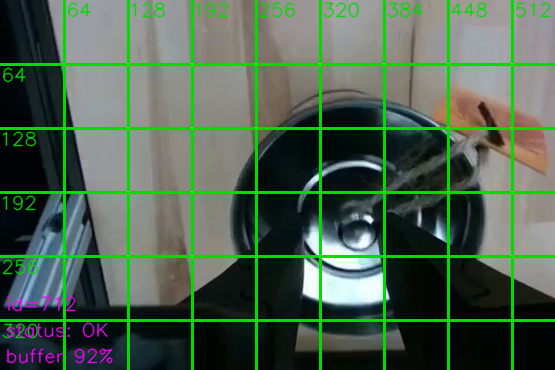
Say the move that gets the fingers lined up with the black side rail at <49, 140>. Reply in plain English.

14.9 cm left and 0.6 cm up, then it's aligned.

